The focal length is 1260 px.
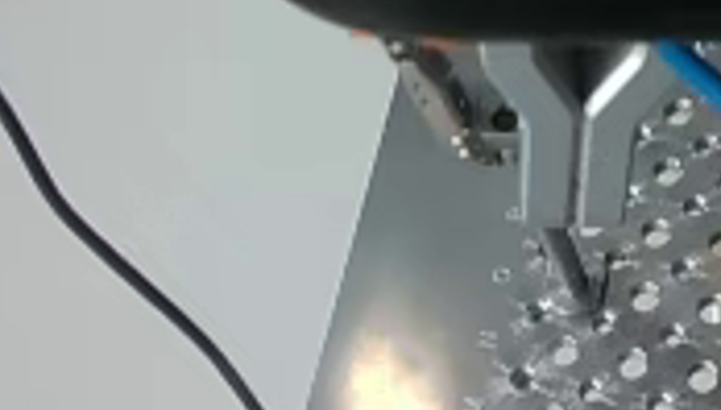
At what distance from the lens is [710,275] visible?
1.171 ft

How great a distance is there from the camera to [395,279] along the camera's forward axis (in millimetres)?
384

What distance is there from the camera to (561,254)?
1.150ft

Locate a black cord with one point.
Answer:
(14, 138)

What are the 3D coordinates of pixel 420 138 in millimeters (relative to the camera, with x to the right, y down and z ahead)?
(19, -21, 396)

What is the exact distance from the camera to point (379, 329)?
1.247ft

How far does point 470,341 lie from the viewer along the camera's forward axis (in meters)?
0.371

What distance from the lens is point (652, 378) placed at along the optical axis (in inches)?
13.84

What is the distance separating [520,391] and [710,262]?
66 millimetres

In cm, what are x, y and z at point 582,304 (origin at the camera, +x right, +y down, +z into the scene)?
(6.4, 2.9, 36.4)

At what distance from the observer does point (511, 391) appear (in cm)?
36.2

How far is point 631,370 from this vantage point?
1.175 feet
